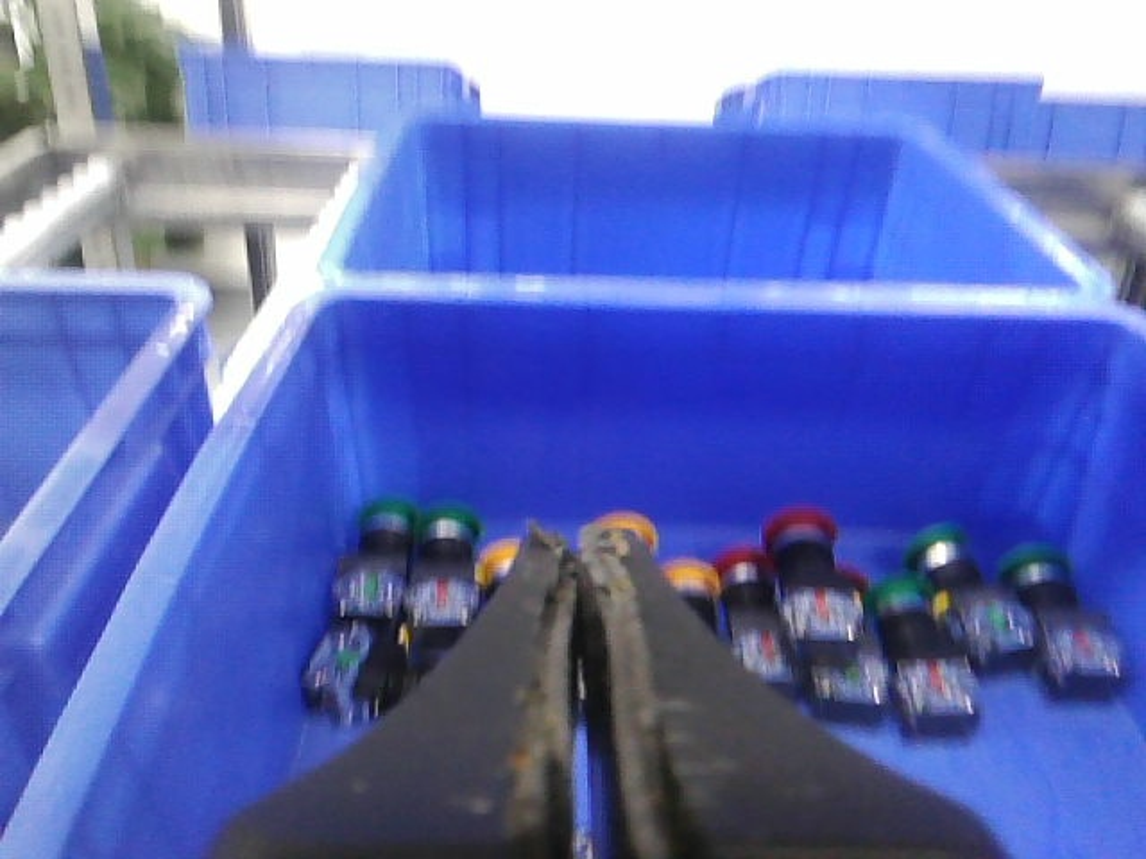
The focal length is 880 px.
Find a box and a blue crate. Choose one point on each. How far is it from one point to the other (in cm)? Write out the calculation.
Box: at (794, 204), depth ≈ 75.1 cm
Blue crate: at (104, 410), depth ≈ 35.1 cm
Difference in the image plane ≈ 40.9 cm
Depth difference = 75.1 − 35.1 = 40.0 cm
Straight-line distance = √(difference in the image plane² + depth difference²) = √(40.9² + 40.0²) = 57.2 cm
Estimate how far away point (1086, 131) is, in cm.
147.3
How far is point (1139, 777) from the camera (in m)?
0.403
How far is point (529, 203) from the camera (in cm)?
75.2
